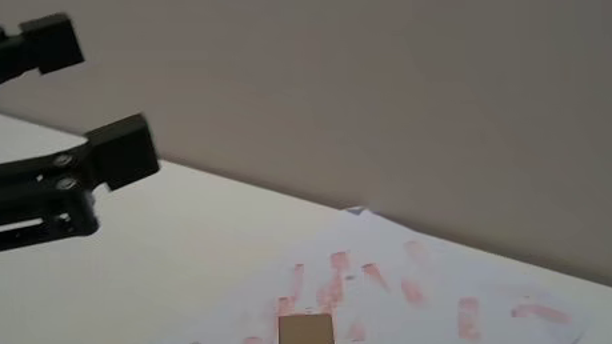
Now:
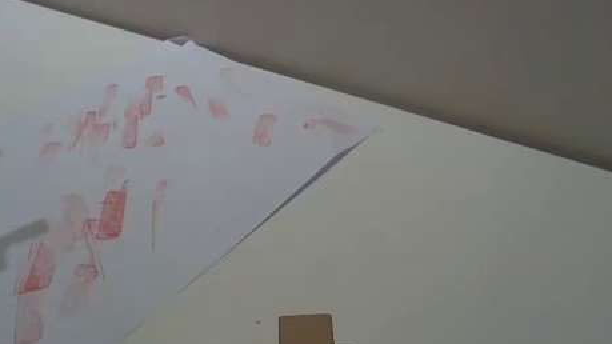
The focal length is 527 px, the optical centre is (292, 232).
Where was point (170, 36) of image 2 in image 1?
[347, 206]
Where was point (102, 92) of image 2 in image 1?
[290, 274]
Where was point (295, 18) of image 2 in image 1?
[489, 193]
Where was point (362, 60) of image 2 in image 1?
[567, 236]
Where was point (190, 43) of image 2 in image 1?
[366, 212]
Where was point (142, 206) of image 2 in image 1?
out of view
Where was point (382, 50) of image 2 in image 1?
[593, 227]
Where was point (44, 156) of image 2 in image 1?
out of view
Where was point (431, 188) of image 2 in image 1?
out of view
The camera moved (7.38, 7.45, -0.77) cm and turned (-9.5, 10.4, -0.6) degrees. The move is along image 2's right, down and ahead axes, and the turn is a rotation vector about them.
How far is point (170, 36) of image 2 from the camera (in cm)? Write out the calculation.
Same point in image 1: (347, 206)
Lens distortion: small
With the camera's turn undone = (347, 206) rotated by (9.5, -10.4, 0.6) degrees = (252, 117)
Disparity in x = 252 - 170 = 82 px
Pixels from centre = 252 - 292 = -40 px
Depth = (focal length · move right - pixels from centre · move ahead) / disparity = (527 · 7.38 - (-40) · (-0.77)) / 82 = (3889.26 - 30.8) / 82 = 3858.46 / 82 = 47.1 cm
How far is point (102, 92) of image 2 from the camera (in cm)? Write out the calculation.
Same point in image 1: (290, 274)
Lens distortion: small
With the camera's turn undone = (290, 274) rotated by (9.5, -10.4, 0.6) degrees = (193, 186)
Disparity in y = 186 - 92 = 94 px
Pixels from centre = 186 - 232 = -46 px
Depth = (focal length · move down - pixels from centre · move ahead) / disparity = (527 · 7.45 - (-46) · (-0.77)) / 94 = (3926.15 - 35.42) / 94 = 3890.73 / 94 = 41.4 cm
